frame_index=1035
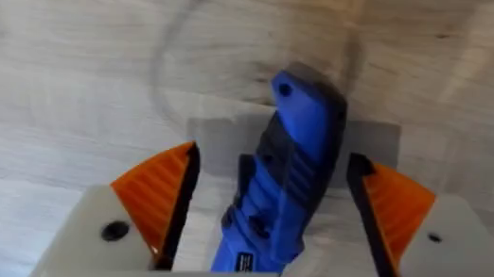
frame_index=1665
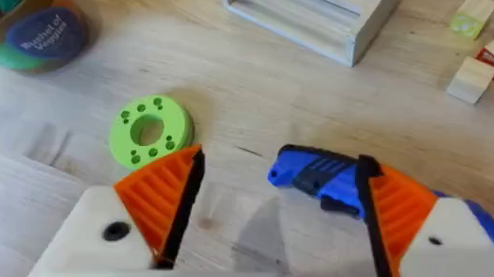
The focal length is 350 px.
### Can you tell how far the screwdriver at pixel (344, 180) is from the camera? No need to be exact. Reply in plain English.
It's about 30 centimeters away.

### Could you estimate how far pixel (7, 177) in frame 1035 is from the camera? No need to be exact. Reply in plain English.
Depth: 28 centimeters.

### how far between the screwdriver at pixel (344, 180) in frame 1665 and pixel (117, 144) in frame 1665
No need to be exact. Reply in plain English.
Straight line: 24 centimeters.

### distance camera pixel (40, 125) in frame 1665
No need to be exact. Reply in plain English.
Approximately 43 centimeters.

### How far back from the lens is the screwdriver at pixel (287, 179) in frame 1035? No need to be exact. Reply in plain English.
Roughly 19 centimeters from the viewpoint.

